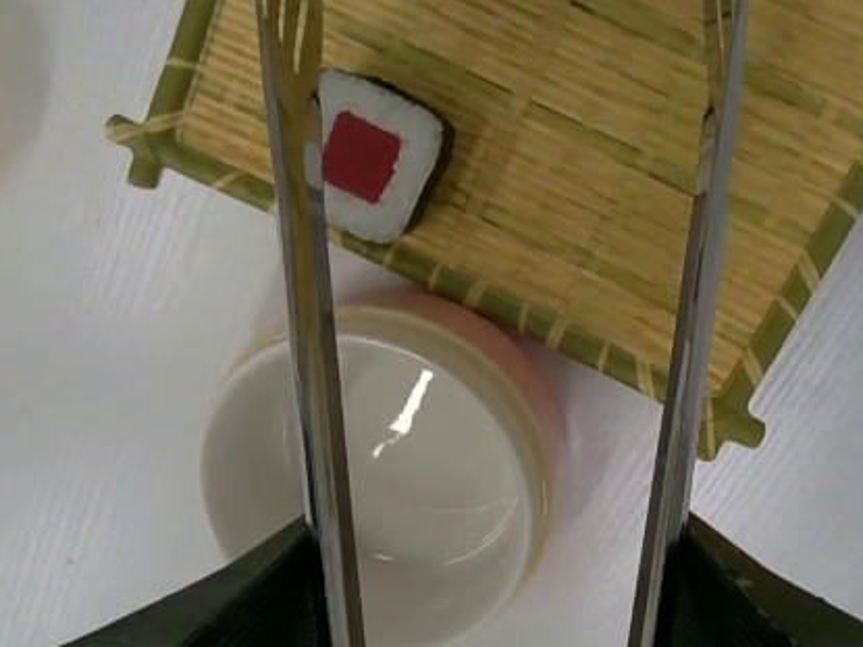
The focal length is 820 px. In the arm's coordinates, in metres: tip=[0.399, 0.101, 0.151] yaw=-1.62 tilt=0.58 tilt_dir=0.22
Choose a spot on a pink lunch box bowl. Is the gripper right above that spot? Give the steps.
Pink lunch box bowl: pixel (412, 492)
Where the gripper would land: (564, 354)
Offset right in the image ≈ -0.053 m
Offset up in the image ≈ -0.057 m
Image right, in the arm's axes = (cos(yaw), sin(yaw)) = (cos(-1.62), sin(-1.62)) = (-0.049, -0.999)
Image up, in the arm's axes = (-sin(yaw), cos(yaw)) = (0.999, -0.049)
Move = offset right · image right + offset up · image up = -0.053 · (-0.049, -0.999) + (-0.057) · (0.999, -0.049) = (-0.054, 0.056) m
New position = tip + move = (0.399, 0.101) + (-0.054, 0.056) = (0.345, 0.157) m
Distance to move = √((-0.054)² + 0.056²) = 0.078 m
Lined up (within 0.02 m)? 0.078 ≥ 0.02, so no
